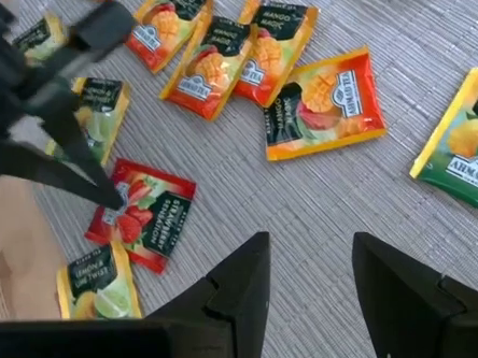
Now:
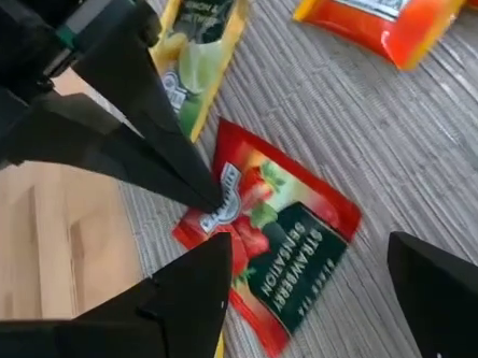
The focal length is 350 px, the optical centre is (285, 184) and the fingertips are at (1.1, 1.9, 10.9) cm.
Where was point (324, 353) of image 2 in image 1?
[186, 259]
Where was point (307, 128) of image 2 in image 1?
[169, 152]
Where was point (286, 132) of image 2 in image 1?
[158, 156]
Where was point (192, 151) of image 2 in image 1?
[101, 171]
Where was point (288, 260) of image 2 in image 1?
[163, 219]
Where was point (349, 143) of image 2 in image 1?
[190, 156]
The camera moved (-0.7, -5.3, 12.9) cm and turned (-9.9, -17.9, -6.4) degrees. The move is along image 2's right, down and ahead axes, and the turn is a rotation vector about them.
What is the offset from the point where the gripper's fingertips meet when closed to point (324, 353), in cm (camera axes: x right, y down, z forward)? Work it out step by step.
Match in image 1: (186, 259)
Lens distortion: small
Corrected for the turn = (186, 259) rotated by (9.9, 17.9, 6.4) degrees = (295, 191)
Shift in y = 191 − 353 = -162 px
Pixels from centre = 191 − 184 = 7 px
Depth = (focal length × move down − pixels from centre × move ahead) ÷ shift = (350 × (-5.3) − 7 × 12.9) ÷ (-162) = (-1855 − 90.3) ÷ (-162) = -1945.3 ÷ (-162) = 12.0 cm
Right of the camera = (x − centre x) × depth ÷ focal length = (324 − 285) × 12.0 ÷ 350 = 1.3 cm
Down from the camera = (y − centre y) × depth ÷ focal length = (353 − 184) × 12.0 ÷ 350 = 5.8 cm
From the fingertips = (right, down, depth) − fingertips = (1.3, 5.8, 12.0) − (1.1, 1.9, 10.9) = (0.2, 3.9, 1.1) cm
If I closed now, would that point be between the fingertips? no
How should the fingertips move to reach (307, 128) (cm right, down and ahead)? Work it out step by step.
Match in image 1: (169, 152)
Lens distortion: small
Corrected for the turn = (169, 152) rotated by (9.9, 17.9, 6.4) degrees = (288, 86)
Shift in y = 86 − 128 = -42 px
Pixels from centre = 86 − 184 = -98 px
Depth = (focal length × move down − pixels from centre × move ahead) ÷ shift = (350 × (-5.3) − (-98) × 12.9) ÷ (-42) = (-1855 − (-1264.2)) ÷ (-42) = -590.8 ÷ (-42) = 14.1 cm
Right of the camera = (x − centre x) × depth ÷ focal length = (307 − 285) × 14.1 ÷ 350 = 0.9 cm
Down from the camera = (y − centre y) × depth ÷ focal length = (128 − 184) × 14.1 ÷ 350 = -2.3 cm
From the fingertips = (right, down, depth) − fingertips = (0.9, -2.3, 14.1) − (1.1, 1.9, 10.9) = (-0.2, -4.2, 3.2) cm
If I closed now, would that point be between the fingertips? no
